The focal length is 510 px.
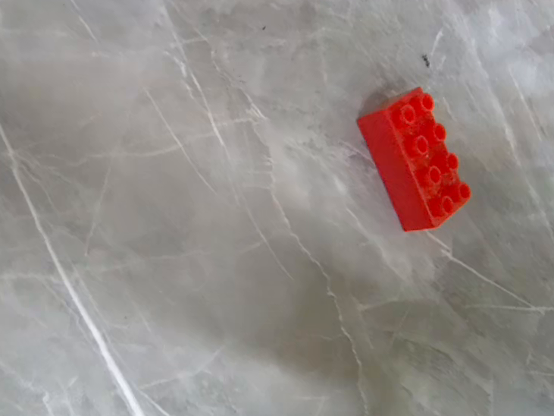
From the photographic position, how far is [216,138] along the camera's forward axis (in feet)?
0.78

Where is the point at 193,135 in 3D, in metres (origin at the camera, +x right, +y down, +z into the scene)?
(-0.039, -0.031, 0.231)

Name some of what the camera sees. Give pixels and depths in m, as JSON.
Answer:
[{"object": "lone red brick", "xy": [415, 159], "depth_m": 0.293}]

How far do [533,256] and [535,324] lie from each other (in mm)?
40

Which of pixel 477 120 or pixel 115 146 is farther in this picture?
pixel 477 120

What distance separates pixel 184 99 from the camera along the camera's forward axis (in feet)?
0.76

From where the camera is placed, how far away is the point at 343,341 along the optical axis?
27.2 centimetres

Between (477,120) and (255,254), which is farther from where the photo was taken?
(477,120)

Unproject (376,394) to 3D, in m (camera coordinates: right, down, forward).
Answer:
(0.046, 0.089, 0.281)

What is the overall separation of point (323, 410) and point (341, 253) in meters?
0.07

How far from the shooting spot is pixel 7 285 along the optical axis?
0.557 ft

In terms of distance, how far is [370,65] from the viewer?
0.31 meters

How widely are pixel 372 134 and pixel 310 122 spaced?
0.04 m

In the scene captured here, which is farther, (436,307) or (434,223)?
(436,307)

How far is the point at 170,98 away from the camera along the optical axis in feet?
0.74

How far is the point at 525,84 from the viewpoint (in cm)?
40.4

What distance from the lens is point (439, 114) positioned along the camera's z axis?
34.2 cm

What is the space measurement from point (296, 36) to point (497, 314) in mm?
198
